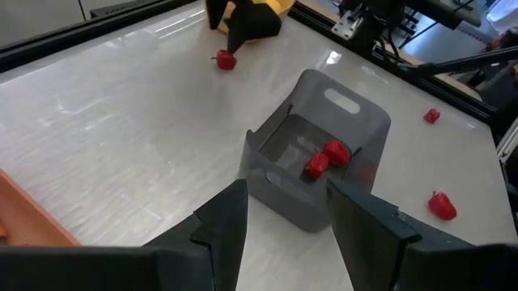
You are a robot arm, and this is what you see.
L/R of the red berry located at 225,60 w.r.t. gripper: Left.
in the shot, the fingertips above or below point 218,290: Above.
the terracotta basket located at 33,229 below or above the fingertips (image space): Below.
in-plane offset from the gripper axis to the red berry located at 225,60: Left by 7.1 centimeters / up by 4.5 centimeters.
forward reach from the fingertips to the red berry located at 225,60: 36.7 centimeters.
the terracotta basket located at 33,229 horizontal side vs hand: Left.
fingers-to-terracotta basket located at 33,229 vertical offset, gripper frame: Down by 8.6 centimeters.
